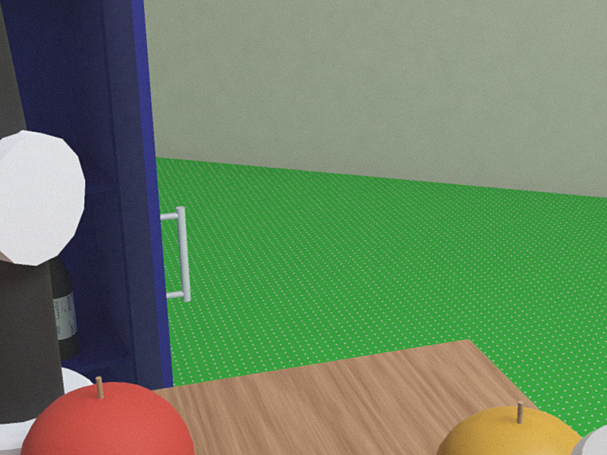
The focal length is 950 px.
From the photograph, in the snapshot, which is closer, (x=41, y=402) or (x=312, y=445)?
(x=41, y=402)

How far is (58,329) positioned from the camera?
5.198 feet

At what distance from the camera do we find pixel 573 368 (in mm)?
2190

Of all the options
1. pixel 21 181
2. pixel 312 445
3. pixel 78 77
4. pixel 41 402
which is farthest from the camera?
pixel 78 77

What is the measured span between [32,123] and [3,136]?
4.020ft

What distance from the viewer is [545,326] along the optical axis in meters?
2.390

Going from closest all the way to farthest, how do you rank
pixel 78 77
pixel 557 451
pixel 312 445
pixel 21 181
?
pixel 557 451, pixel 21 181, pixel 312 445, pixel 78 77

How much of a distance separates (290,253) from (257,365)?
68.9 centimetres

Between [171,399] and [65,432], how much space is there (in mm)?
161

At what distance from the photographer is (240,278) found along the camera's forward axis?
2.705 m

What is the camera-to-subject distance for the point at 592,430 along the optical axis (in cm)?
195.0

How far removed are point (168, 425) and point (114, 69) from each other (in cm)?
100.7

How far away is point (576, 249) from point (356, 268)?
0.677m

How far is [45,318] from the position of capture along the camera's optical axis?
0.487 meters

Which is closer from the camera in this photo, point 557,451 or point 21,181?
point 557,451

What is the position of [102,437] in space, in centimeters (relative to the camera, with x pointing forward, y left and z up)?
(41.5, 8.8, -9.2)

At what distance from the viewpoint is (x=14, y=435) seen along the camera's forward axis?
48.0cm

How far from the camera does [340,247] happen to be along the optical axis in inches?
114.61

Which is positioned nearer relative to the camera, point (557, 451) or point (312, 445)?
point (557, 451)

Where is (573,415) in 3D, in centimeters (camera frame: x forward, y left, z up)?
(200.4, -57.0, -39.6)

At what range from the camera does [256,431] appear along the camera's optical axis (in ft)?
1.779

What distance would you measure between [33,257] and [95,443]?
3.90 inches

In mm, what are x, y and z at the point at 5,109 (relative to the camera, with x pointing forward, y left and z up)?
(441, 138, 55)
